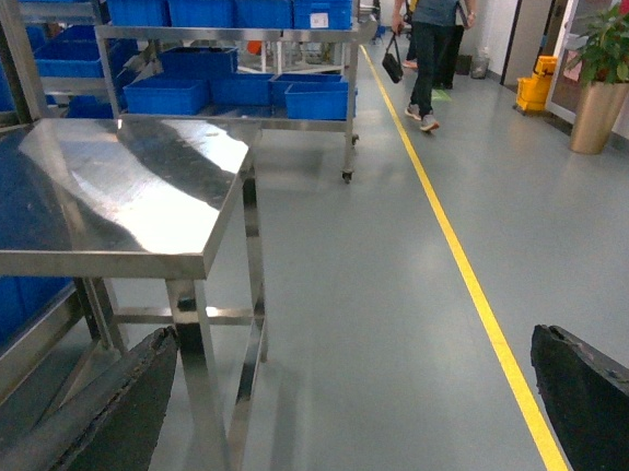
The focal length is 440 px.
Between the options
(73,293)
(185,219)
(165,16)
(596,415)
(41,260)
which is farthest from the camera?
(165,16)

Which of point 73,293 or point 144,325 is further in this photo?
point 144,325

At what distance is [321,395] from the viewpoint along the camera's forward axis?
1339mm

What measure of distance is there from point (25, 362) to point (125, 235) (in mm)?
801

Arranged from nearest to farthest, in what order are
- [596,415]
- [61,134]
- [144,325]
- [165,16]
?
[596,415], [61,134], [144,325], [165,16]

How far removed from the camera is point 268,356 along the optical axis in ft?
4.860

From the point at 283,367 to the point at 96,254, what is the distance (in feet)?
3.272

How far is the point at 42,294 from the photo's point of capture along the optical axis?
1268 millimetres

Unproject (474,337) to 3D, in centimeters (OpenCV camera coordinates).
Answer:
(57.7, 37.0, 158.6)

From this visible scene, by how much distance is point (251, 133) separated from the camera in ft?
3.336

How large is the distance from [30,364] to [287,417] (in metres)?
0.706

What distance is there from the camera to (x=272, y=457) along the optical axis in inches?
45.30

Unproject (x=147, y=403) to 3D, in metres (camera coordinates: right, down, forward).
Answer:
(-0.032, 0.032, 0.083)

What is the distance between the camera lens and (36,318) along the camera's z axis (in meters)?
1.198

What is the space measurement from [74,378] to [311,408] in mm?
704

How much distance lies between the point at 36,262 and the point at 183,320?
19.5 centimetres

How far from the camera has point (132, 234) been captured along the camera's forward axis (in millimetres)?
590

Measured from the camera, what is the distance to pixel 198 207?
26.23 inches

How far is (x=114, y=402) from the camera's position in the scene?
0.239ft

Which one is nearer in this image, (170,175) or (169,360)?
(169,360)

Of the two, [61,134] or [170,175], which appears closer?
[170,175]

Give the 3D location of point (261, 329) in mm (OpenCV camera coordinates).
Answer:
(-157, 282, 1309)

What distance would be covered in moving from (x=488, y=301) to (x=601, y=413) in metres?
1.836
